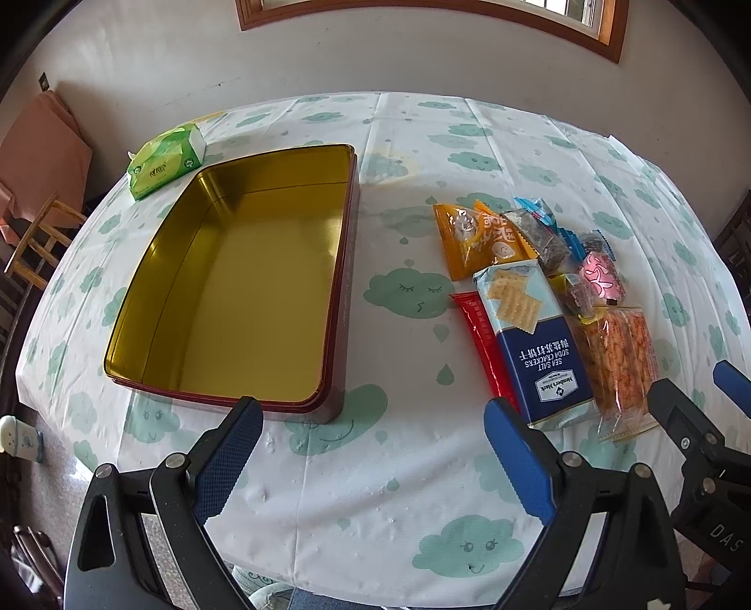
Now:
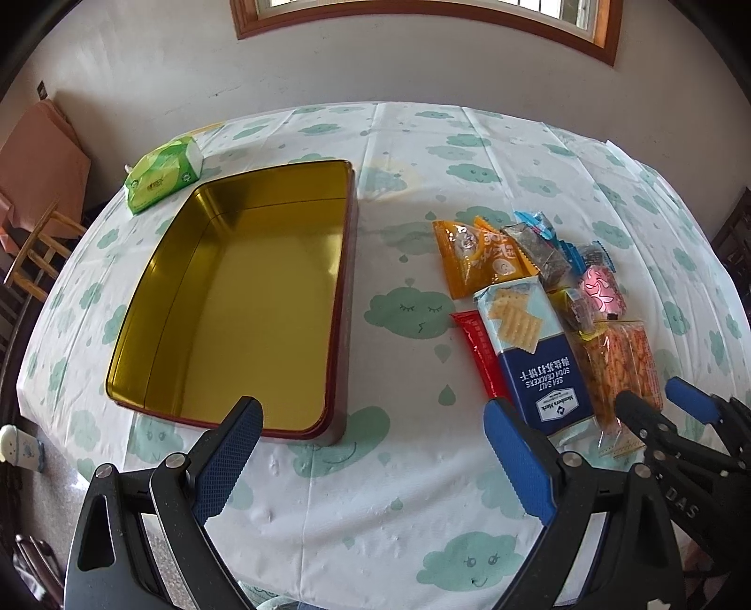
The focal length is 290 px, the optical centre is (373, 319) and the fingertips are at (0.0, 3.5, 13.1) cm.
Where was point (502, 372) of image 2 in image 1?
[501, 352]
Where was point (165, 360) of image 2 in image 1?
[164, 340]
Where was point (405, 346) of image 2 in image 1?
[404, 325]
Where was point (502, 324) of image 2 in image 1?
[502, 304]
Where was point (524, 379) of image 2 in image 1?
[523, 359]
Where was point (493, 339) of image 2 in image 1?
[492, 318]
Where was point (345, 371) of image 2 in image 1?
[343, 348]
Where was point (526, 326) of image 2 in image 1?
[525, 306]
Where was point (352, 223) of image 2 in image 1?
[353, 206]
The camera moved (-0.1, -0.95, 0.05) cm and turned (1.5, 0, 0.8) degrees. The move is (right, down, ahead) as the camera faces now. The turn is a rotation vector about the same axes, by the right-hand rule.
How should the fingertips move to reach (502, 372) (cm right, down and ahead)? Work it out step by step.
In image 1: (501, 352)
Lens distortion: too large to triangulate
Estimated depth ≈ 16.3 cm
Right of the camera ≈ 7.9 cm
Down from the camera ≈ 3.3 cm
Offset = (right, down, depth) - fingertips = (7.9, 3.3, 16.3) - (0.0, 3.5, 13.1) = (7.9, -0.2, 3.2) cm
Would the fingertips close on that exact spot? no
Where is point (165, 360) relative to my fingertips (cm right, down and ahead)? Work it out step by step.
In image 1: (164, 340)
Lens distortion: too large to triangulate
Estimated depth ≈ 20.1 cm
Right of the camera ≈ -17.9 cm
Down from the camera ≈ 3.6 cm
Offset = (right, down, depth) - fingertips = (-17.9, 3.6, 20.1) - (0.0, 3.5, 13.1) = (-17.9, 0.1, 7.0) cm
Would the fingertips close on that exact spot? no
